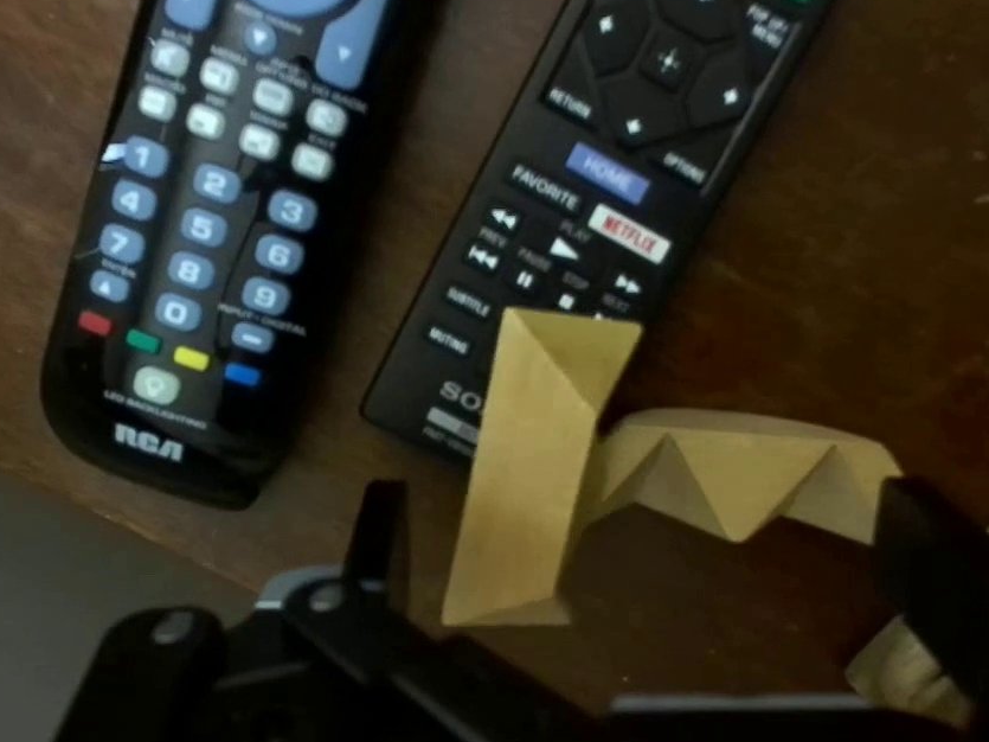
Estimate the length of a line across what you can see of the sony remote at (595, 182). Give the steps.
True size ≈ 4.4 cm
Endpoints: (499, 127), (696, 241)
Size in pixels = √((696 − 499)² + (241 − 127)²) = 228 px
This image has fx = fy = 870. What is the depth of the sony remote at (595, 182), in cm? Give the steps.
Depth = focal length × true size / size in pixels = 870 × 4.4 / 228 = 16.8 cm
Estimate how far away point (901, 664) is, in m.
0.200
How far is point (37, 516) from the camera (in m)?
0.202
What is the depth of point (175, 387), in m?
0.169
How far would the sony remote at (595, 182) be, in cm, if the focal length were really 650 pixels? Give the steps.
Depth = focal length × true size / size in pixels = 650 × 4.4 / 228 = 12.5 cm
